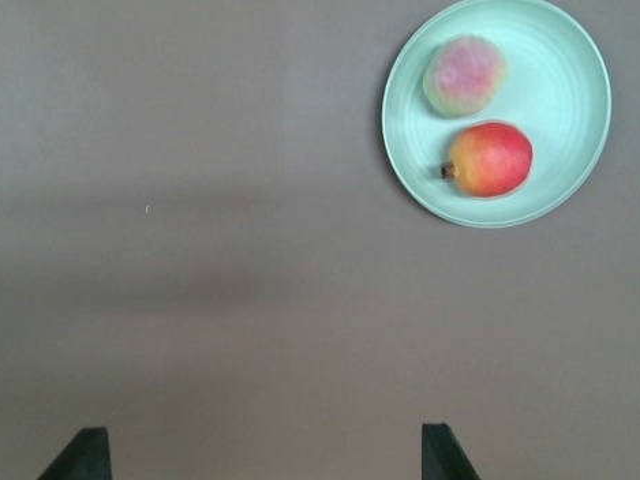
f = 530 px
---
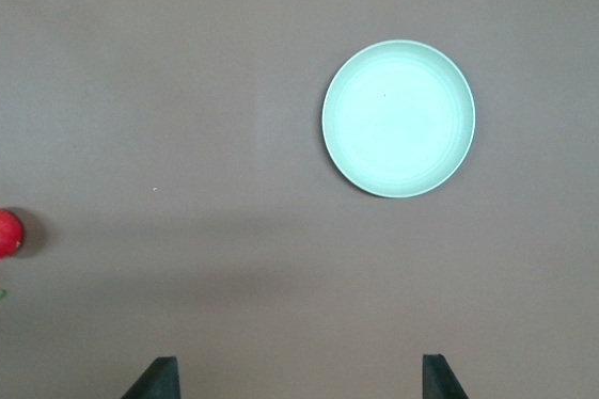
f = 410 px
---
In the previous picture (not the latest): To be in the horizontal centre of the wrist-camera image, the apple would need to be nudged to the left.
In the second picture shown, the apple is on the left.
